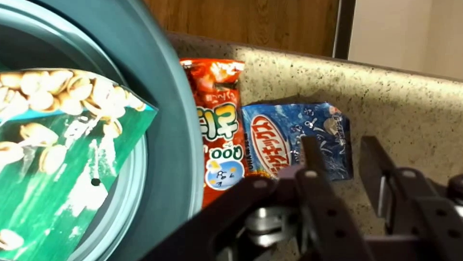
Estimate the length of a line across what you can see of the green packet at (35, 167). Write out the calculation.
True span ≈ 12.7 cm
Endpoints: (6, 259), (67, 69)
Span in pixels = √((67 - 6)² + (259 - 69)²) = 200 px
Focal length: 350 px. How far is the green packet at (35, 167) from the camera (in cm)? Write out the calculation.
Depth = focal length × true span / span in pixels = 350 × 12.7 / 200 = 22.2 cm
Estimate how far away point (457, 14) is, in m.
0.754
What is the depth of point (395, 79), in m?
0.381
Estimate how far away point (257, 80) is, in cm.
33.1
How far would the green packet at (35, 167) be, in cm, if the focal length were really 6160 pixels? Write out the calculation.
Depth = focal length × true span / span in pixels = 6160 × 12.7 / 200 = 391.2 cm
